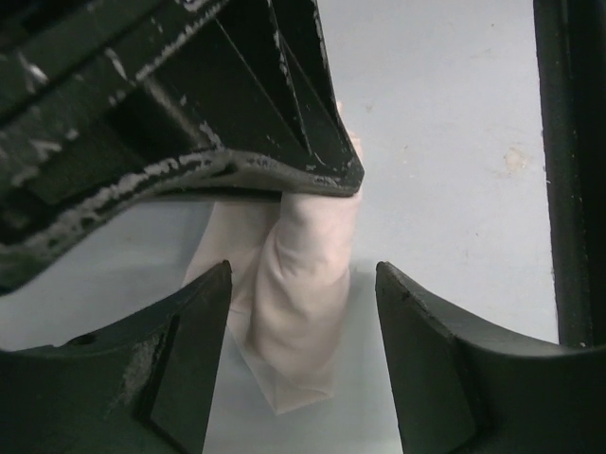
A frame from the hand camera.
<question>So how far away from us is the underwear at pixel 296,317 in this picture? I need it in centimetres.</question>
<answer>13</answer>
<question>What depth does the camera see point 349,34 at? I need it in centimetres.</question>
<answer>17</answer>
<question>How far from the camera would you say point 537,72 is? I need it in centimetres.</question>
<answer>18</answer>
